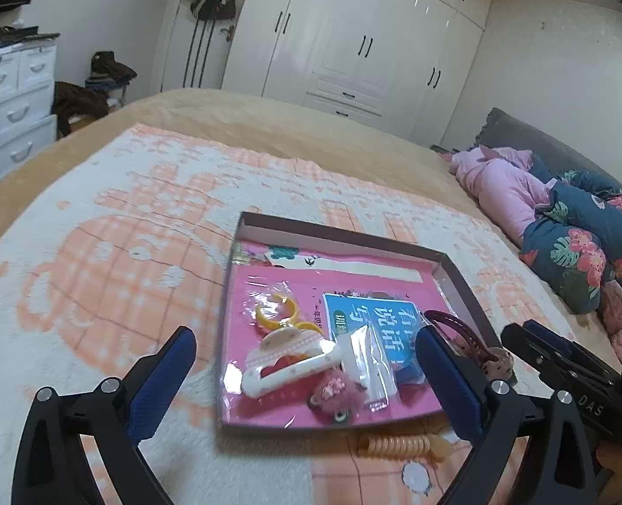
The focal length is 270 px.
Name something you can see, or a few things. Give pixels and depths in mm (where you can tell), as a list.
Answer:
- shallow brown tray [339,235]: 337 mm
- peach-and-white blanket [107,248]: 229 mm
- fuzzy pink clip [335,393]: 172 mm
- yellow rings [278,312]
- small clear bag [370,367]

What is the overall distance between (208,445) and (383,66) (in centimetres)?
288.0

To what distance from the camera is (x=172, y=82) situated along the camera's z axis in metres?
2.383

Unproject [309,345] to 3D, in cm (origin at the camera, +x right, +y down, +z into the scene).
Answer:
(-0.1, 6.7, 18.6)

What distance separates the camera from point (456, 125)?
241.3 centimetres

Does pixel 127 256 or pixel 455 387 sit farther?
pixel 127 256

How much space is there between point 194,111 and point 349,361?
910 millimetres

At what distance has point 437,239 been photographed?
48.1 centimetres

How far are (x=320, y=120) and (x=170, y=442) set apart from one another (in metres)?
1.300

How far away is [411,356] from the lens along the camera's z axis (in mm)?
254

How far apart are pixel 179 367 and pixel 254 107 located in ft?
3.890

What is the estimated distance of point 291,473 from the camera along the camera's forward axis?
13.6 centimetres

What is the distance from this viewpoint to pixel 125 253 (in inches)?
9.26

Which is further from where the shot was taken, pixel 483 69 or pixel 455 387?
pixel 483 69

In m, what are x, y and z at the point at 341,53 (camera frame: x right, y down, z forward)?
(0.296, -1.862, 2.024)

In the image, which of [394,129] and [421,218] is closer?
[421,218]

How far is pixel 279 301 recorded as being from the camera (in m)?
0.245

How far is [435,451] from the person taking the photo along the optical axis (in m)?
0.158
